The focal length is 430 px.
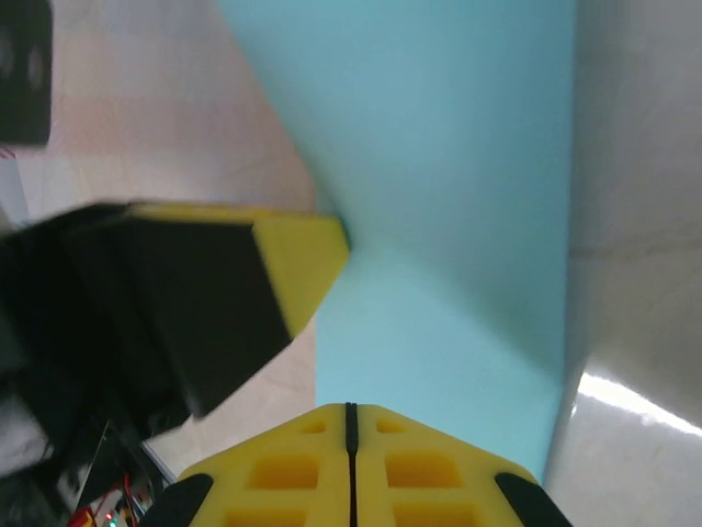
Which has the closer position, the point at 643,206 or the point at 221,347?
the point at 643,206

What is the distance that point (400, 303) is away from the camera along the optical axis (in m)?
0.139

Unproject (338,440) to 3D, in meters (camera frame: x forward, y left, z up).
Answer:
(0.072, 0.001, -0.030)

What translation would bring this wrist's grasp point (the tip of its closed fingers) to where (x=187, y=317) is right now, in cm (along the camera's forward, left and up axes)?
(1.7, 4.2, 2.2)

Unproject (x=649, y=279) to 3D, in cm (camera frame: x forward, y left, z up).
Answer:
(8.8, -6.3, -0.3)

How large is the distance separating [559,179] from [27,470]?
13.0 cm

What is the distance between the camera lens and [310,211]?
0.160 meters

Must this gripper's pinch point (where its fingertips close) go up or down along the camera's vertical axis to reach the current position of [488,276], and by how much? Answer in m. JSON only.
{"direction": "up", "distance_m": 0.032}

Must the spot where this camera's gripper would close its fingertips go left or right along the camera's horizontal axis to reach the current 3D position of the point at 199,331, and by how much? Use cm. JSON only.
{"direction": "left", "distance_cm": 4.0}

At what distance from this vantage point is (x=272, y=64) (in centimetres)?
15.7

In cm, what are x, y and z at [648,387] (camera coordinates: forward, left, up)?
(9.3, -6.6, -2.7)

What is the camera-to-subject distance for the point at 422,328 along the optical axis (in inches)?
5.29

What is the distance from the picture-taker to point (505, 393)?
4.68 inches

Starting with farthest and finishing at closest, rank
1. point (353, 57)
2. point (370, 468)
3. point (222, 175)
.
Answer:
point (222, 175)
point (353, 57)
point (370, 468)

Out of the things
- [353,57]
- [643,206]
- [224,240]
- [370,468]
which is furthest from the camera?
[353,57]

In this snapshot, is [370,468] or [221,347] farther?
[221,347]

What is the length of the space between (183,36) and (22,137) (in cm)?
10.9

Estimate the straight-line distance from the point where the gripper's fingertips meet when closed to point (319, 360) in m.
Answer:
0.086

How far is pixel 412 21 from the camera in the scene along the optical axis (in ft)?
0.371

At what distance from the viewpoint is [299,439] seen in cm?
7.3

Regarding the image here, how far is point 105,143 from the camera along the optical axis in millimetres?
302

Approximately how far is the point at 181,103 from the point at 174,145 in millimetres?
24

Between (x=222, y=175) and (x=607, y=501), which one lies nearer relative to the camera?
(x=607, y=501)

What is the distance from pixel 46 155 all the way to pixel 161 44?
309 millimetres

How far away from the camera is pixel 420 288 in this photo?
0.431ft

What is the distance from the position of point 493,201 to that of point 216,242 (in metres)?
0.070

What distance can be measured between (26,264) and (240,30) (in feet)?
0.393
